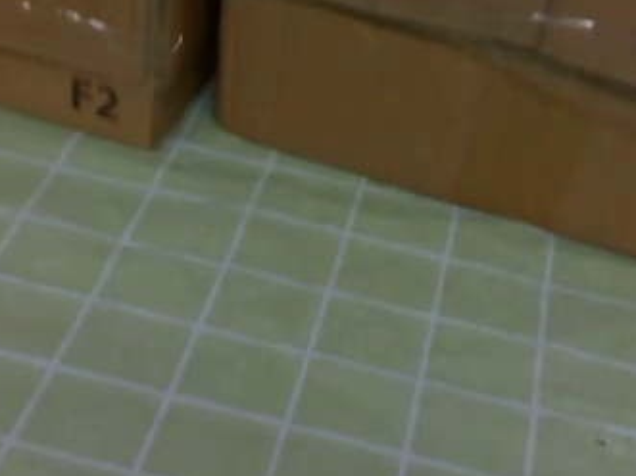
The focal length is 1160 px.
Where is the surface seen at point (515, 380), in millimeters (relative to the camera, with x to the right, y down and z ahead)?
(84, 60, 494)

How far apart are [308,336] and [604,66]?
170mm

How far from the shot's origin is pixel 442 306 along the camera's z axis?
523mm

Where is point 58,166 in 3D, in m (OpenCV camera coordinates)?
(-0.125, -0.035, 0.562)

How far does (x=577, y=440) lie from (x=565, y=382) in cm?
3.1

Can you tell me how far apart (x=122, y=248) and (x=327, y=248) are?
94 mm

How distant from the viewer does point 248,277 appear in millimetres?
520

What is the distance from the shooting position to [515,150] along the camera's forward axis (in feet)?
1.771

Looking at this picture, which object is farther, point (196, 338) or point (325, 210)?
point (325, 210)

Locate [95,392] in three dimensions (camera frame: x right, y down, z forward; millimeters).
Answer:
(-87, 60, 461)

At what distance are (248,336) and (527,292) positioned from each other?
0.439 feet

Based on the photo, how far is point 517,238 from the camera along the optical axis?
56.4cm

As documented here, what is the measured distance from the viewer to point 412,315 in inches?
20.31

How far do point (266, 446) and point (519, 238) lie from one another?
0.181m

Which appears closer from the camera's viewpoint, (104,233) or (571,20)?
(571,20)

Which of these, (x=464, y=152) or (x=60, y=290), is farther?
(x=464, y=152)

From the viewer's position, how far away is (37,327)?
0.483m

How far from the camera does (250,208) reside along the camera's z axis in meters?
0.556

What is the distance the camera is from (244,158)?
0.584 metres

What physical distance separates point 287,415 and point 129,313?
0.274 ft

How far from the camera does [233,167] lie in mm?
578
